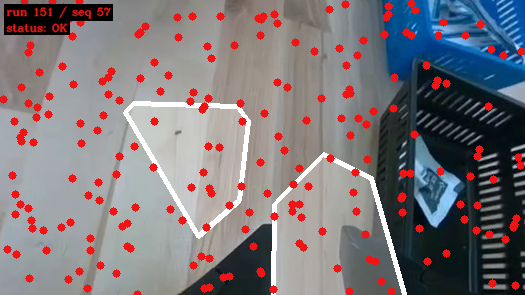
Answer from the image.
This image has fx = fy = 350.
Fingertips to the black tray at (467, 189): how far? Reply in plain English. The separation between the fingertips and the black tray at (467, 189) measures 20.1 centimeters.
